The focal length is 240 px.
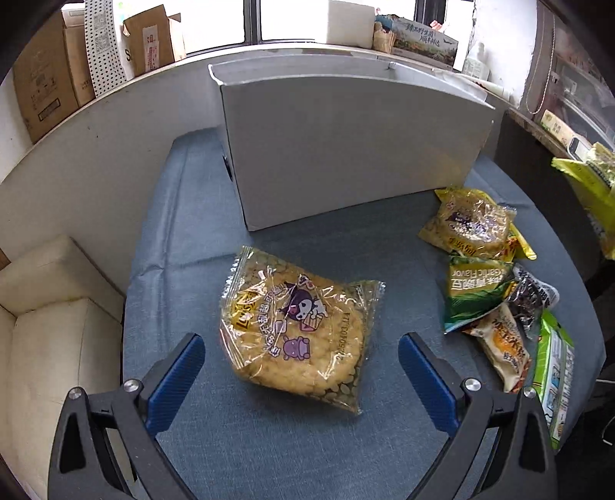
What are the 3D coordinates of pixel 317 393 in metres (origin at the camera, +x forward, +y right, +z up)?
(0.108, 0.007, -0.065)

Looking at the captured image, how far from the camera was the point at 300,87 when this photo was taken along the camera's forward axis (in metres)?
0.107

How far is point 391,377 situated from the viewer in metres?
0.128

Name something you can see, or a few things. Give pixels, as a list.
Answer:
- flat clear-wrapped cracker pack (296, 327)

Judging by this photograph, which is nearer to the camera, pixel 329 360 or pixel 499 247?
pixel 329 360

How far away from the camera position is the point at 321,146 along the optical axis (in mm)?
147

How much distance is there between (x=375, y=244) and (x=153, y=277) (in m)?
0.184

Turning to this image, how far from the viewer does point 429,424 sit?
0.355 ft

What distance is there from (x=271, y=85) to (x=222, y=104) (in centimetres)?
2.9

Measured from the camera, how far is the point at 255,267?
0.150 metres

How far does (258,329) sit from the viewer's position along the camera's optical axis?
0.124 m

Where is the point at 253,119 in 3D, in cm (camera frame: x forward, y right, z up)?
(11.5, -2.9, 8.5)

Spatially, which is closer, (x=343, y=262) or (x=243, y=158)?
(x=243, y=158)

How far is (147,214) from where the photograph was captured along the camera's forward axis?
0.691 feet

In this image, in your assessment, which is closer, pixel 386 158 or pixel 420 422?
pixel 420 422

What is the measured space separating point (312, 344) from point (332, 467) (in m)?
0.077

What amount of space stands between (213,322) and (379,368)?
0.363 feet

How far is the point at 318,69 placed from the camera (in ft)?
0.814
